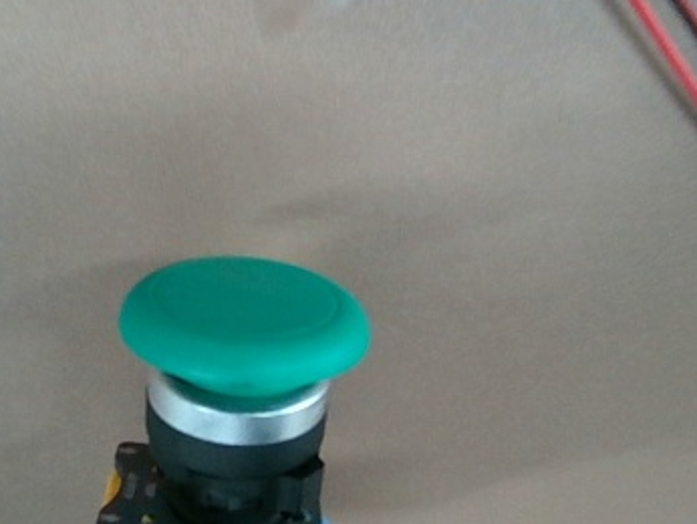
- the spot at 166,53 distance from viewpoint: 6.0 inches.
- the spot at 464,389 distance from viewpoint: 7.2 inches.
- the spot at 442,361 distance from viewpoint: 7.1 inches.
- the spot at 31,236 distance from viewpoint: 6.2 inches.
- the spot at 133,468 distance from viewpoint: 5.7 inches.
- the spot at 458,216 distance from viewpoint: 6.7 inches.
